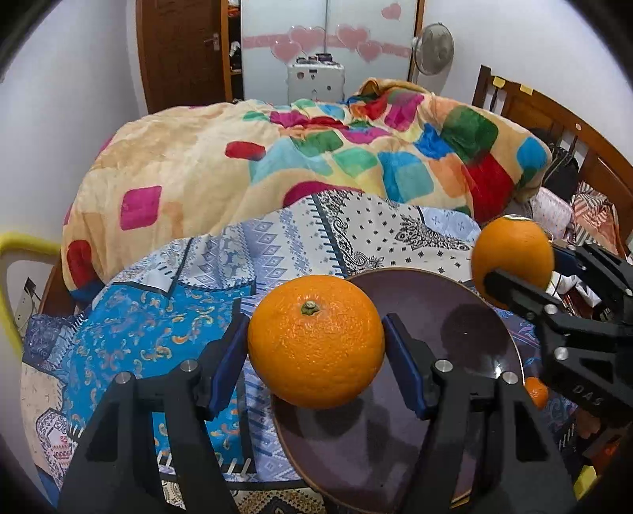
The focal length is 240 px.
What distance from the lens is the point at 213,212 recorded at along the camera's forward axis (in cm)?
34.7

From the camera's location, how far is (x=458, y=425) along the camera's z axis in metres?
0.04

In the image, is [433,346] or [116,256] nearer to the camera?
[433,346]

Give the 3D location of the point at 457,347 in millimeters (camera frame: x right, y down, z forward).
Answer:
(114, 75, 164)

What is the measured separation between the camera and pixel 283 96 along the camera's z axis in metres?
1.54

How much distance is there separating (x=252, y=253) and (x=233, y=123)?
17.49 inches

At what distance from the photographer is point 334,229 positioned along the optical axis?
0.30m

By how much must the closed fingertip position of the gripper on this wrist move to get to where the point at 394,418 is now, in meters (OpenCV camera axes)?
(0.052, 0.076, 0.001)

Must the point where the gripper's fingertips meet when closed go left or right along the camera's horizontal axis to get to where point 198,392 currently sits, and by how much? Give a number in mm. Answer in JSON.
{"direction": "left", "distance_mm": 38}

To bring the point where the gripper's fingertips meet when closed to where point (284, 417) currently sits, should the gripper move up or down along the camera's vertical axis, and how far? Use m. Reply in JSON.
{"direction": "down", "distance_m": 0.065}

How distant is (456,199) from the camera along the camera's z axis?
1.383 ft

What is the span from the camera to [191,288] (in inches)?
11.59

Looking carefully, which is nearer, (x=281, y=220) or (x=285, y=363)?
(x=285, y=363)

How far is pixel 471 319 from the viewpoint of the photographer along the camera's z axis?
17.3 centimetres

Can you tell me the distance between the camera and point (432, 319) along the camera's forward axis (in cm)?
18.1

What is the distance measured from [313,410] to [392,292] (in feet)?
0.36

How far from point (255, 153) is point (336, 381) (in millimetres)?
465

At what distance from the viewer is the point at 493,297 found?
0.380 ft

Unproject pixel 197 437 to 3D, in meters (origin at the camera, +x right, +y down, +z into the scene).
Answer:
(-0.031, 0.047, 0.043)

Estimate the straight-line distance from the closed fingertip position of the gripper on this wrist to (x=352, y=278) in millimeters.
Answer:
74

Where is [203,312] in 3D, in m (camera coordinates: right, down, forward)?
(-0.097, 0.049, 0.187)

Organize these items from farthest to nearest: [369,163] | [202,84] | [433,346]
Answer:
[202,84] → [369,163] → [433,346]

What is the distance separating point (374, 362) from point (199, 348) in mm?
142

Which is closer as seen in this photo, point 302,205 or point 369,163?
point 302,205

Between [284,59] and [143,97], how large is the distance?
4.833ft

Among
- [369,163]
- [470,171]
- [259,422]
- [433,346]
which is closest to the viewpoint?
[259,422]

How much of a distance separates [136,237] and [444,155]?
2.141 feet
